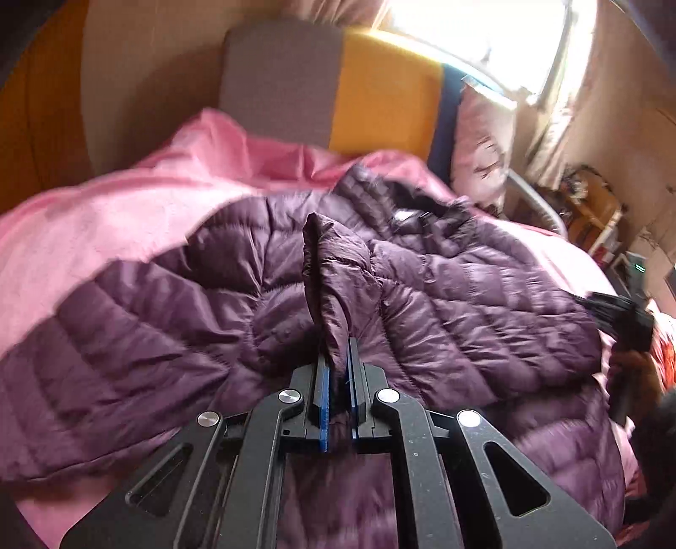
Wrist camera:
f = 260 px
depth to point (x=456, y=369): 0.160m
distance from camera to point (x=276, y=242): 0.201m
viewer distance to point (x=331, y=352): 0.103m
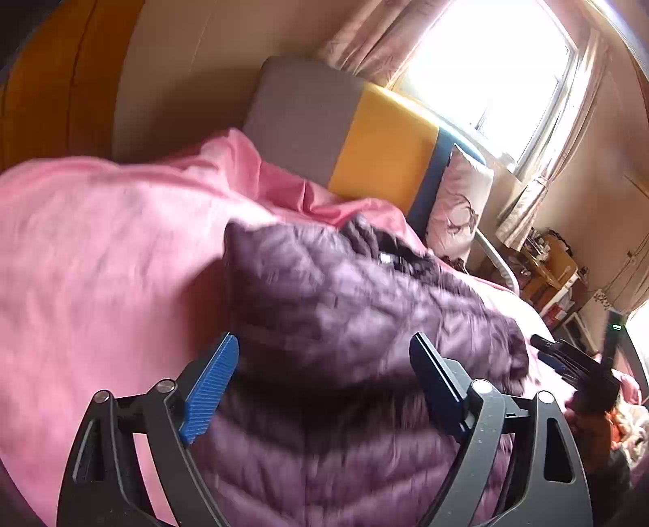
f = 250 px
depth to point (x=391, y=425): 0.185m
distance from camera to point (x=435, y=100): 1.067m
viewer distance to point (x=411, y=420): 0.195m
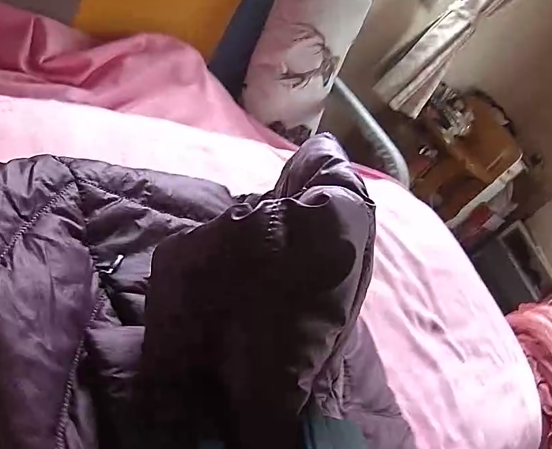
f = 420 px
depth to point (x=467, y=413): 0.456m
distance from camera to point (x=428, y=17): 1.674m
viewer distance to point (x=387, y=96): 1.760m
